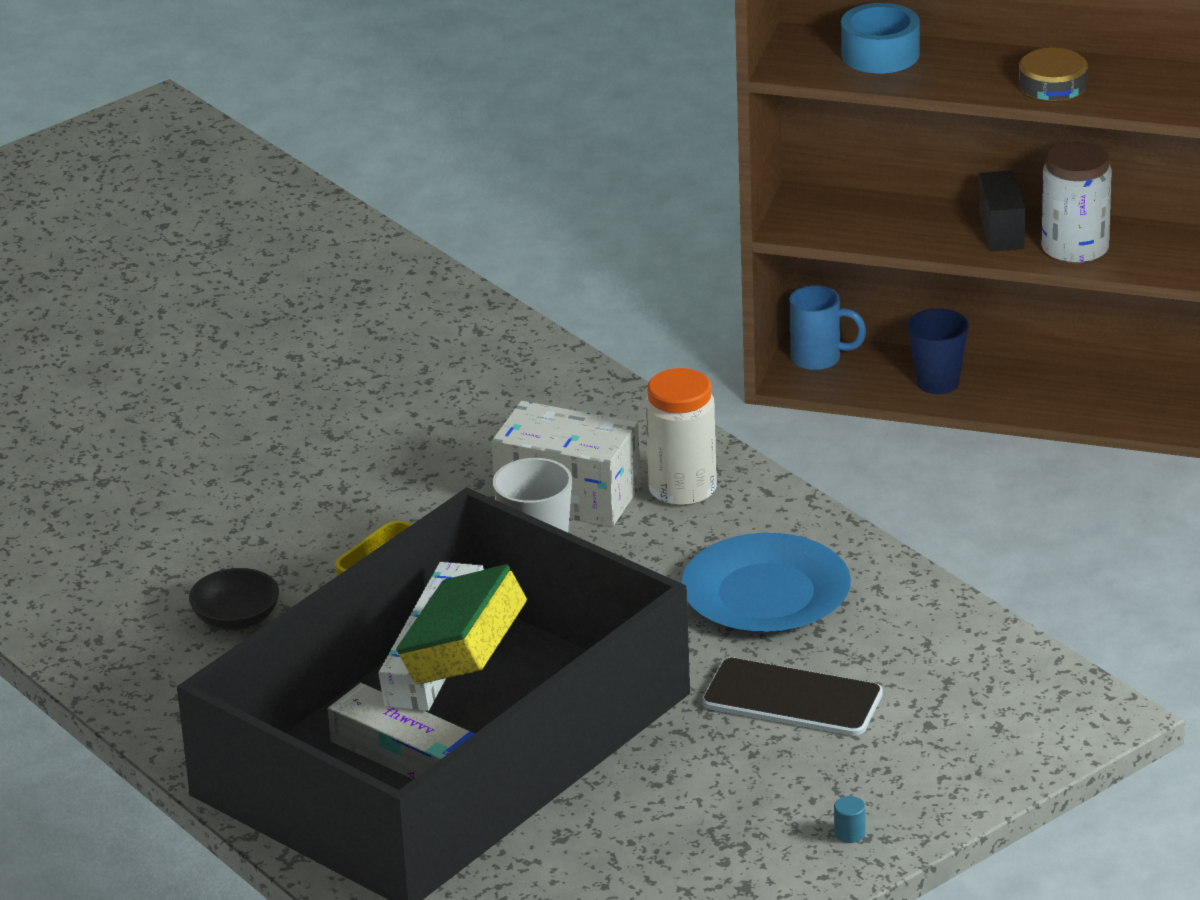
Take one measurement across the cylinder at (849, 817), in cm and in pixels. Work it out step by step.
Physical span ≈ 3.9 cm
Opposite edges: (849, 796), (849, 842)
Span in the image = 842 - 796 = 46 px
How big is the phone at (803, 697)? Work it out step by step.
Physical span ≈ 15.2 cm
Opposite edges: (711, 681), (874, 711)
Span in the image = √((874 - 711)² + (711 - 681)²) = 166 px
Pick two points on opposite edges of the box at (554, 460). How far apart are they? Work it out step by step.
Physical span ≈ 14.5 cm
Opposite edges: (492, 449), (639, 477)
Span in the image = √((639 - 492)² + (477 - 449)²) = 150 px
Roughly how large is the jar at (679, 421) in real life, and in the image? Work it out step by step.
Physical span ≈ 13.2 cm
Opposite edges: (678, 368), (683, 505)
Span in the image = √((683 - 678)² + (505 - 368)²) = 137 px
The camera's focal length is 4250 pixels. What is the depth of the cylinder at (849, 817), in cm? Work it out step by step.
Distance from the camera = focal length · physical span / span in the image = 4250 · 3.9 / 46 = 360.3 cm
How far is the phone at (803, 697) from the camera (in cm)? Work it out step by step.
Distance from the camera = focal length · physical span / span in the image = 4250 · 15.2 / 166 = 389.2 cm
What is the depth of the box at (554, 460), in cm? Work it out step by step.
Distance from the camera = focal length · physical span / span in the image = 4250 · 14.5 / 150 = 410.8 cm
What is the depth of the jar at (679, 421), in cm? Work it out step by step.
Distance from the camera = focal length · physical span / span in the image = 4250 · 13.2 / 137 = 409.5 cm
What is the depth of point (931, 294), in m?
5.66
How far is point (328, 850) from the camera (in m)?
3.64
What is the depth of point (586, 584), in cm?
385.0
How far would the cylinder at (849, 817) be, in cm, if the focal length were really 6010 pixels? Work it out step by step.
Distance from the camera = focal length · physical span / span in the image = 6010 · 3.9 / 46 = 509.5 cm
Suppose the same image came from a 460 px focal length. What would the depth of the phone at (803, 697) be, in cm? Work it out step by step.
Distance from the camera = focal length · physical span / span in the image = 460 · 15.2 / 166 = 42.1 cm
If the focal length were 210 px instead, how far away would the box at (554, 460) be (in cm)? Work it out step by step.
Distance from the camera = focal length · physical span / span in the image = 210 · 14.5 / 150 = 20.3 cm
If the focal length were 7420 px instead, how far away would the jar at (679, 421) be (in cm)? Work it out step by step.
Distance from the camera = focal length · physical span / span in the image = 7420 · 13.2 / 137 = 714.9 cm
